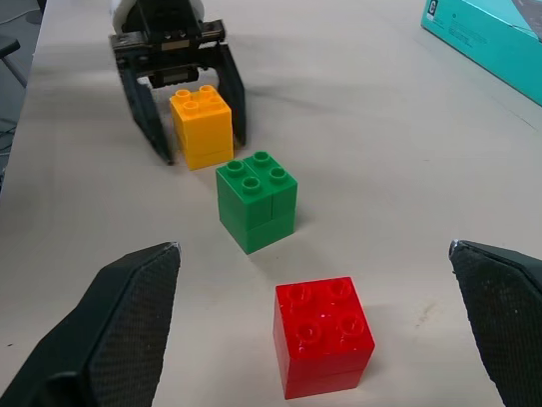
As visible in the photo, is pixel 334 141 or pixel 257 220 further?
pixel 334 141

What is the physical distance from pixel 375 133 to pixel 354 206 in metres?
0.081

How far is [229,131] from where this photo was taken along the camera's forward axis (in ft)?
0.793

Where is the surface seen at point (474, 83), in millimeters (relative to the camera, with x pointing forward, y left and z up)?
(358, -186, 109)

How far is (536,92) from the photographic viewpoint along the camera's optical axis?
33.3 cm

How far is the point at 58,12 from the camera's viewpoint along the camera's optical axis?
0.431 meters

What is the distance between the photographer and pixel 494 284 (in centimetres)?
8.0

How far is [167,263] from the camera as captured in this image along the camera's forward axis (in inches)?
3.65

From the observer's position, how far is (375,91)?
0.337 metres

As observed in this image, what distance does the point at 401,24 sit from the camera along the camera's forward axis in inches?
17.96

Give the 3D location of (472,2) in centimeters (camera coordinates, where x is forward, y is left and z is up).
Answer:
(38.5, -19.7, 19.6)

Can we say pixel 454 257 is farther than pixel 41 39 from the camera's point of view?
No

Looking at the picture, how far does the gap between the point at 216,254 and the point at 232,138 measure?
78 mm

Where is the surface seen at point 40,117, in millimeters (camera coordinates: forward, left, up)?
(286, 164, 61)

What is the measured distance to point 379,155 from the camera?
270 mm

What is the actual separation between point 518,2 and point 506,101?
0.437 ft

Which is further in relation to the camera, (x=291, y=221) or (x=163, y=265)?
(x=291, y=221)

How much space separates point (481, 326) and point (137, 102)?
8.84 inches

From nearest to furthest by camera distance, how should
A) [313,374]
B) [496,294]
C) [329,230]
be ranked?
[496,294] → [313,374] → [329,230]

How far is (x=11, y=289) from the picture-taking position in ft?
0.607

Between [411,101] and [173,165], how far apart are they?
20.3 cm

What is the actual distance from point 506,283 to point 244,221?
12.7 cm

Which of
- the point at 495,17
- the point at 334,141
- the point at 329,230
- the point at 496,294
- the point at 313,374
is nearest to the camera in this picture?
the point at 496,294
